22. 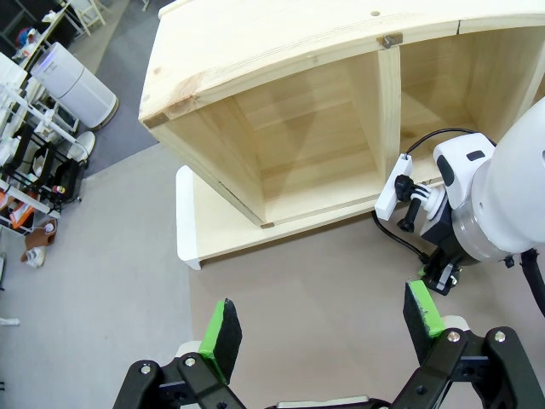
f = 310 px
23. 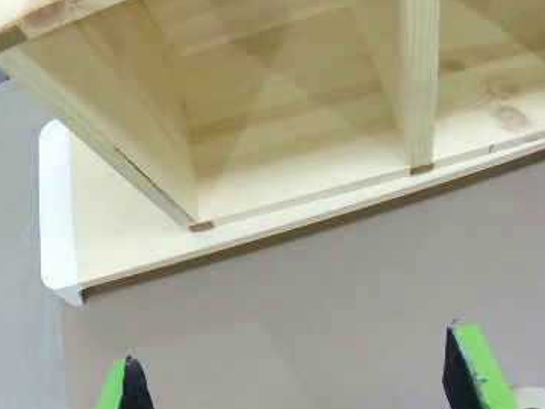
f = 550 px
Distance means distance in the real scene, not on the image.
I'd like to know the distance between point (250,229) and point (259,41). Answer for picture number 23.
180 millimetres
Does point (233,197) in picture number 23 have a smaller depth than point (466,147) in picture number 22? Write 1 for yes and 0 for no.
0
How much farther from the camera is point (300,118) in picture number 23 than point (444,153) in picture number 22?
202 millimetres
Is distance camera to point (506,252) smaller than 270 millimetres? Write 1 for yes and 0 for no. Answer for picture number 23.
0
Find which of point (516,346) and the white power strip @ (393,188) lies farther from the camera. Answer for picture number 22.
the white power strip @ (393,188)
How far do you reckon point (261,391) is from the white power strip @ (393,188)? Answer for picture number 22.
361 millimetres
